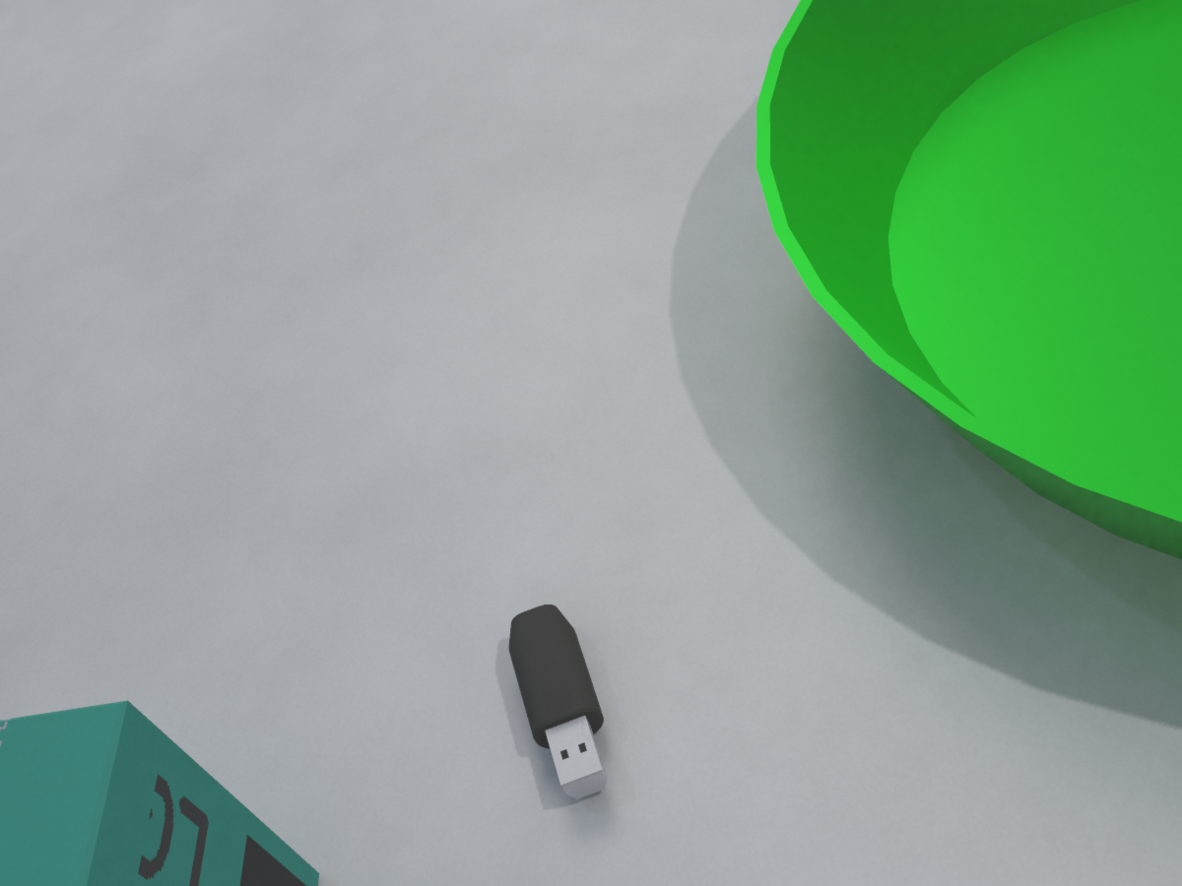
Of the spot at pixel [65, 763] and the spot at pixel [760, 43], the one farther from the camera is the spot at pixel [760, 43].
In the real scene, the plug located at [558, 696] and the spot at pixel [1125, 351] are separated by 14.0 cm, point to point.
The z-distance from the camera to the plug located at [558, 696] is 23.1 cm.
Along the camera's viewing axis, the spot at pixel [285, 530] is 28.6 cm out.
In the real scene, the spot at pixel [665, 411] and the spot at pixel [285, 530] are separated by 9.3 cm, point to point.
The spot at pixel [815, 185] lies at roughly 27.4 cm from the camera.
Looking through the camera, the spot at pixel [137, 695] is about 26.6 cm away.
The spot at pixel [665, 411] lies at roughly 28.3 cm from the camera.
